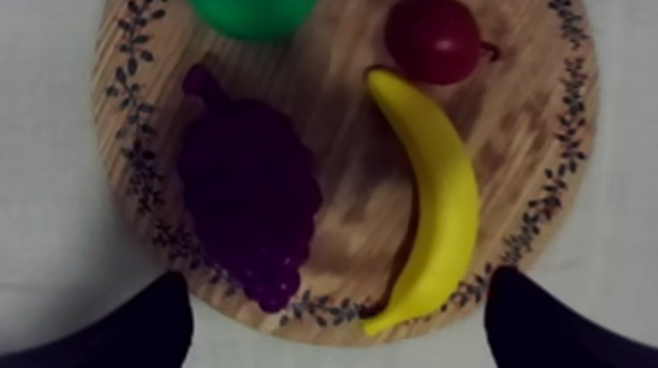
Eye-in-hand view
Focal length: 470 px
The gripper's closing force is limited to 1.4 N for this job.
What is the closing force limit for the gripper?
The closing force limit is 1.4 N.
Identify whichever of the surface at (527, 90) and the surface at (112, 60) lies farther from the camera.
Probably the surface at (527, 90).
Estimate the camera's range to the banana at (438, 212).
I'd say 239 millimeters.
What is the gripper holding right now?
Nothing
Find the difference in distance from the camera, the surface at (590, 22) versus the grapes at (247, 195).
The gap is 44 millimeters.
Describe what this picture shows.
A round wooden board with a leafy border holds a toy banana, a bunch of purple grapes, a red fruit and part of a green object, with two dark gripper fingers at the bottom edge.
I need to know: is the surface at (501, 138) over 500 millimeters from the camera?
No
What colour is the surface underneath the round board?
Light grey or off-white
